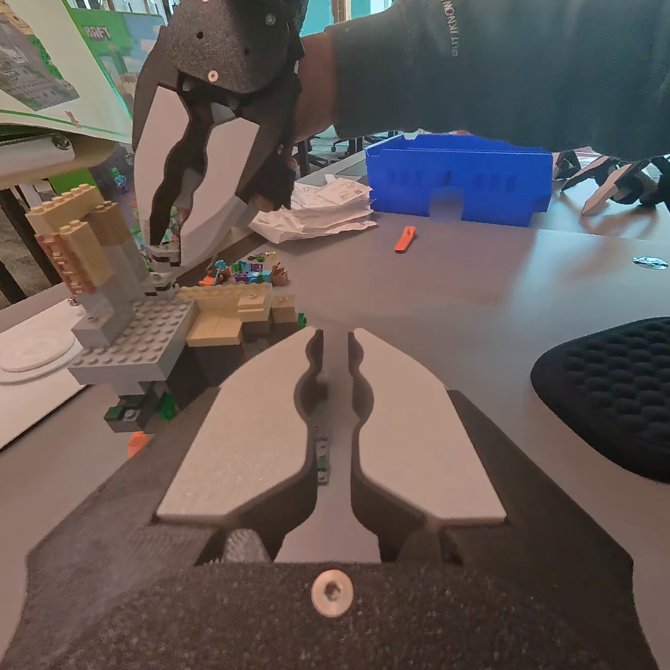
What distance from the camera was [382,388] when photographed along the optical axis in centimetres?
9.4

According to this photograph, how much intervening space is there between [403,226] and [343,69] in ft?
1.119

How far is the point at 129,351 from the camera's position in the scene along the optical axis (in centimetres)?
18.6

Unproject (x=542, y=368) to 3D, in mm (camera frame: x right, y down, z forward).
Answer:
(167, 28, 273)

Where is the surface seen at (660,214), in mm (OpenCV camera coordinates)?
(548, -201, 585)

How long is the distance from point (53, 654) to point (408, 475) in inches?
2.37

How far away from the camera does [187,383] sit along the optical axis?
0.241 m

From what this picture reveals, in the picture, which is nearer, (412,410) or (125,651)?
(125,651)

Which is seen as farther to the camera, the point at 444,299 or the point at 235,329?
the point at 444,299

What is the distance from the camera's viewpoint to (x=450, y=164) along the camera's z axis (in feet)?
1.771

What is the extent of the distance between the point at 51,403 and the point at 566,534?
0.363m

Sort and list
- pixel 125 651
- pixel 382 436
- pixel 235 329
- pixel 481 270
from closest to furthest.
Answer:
1. pixel 125 651
2. pixel 382 436
3. pixel 235 329
4. pixel 481 270

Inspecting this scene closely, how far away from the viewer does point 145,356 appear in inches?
7.07

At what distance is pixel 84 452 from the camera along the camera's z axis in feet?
0.827

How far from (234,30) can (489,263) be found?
0.371 m

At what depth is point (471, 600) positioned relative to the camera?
46 millimetres

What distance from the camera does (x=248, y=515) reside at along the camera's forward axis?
0.062 metres

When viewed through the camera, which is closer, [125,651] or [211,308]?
[125,651]

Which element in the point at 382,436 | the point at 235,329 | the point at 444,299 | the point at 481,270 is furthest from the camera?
the point at 481,270

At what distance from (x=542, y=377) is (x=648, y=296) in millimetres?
214

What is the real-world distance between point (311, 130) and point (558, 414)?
28.3 cm

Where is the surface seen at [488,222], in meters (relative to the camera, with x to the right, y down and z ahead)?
(0.249, -0.180, 0.565)

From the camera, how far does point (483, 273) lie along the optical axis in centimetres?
43.4
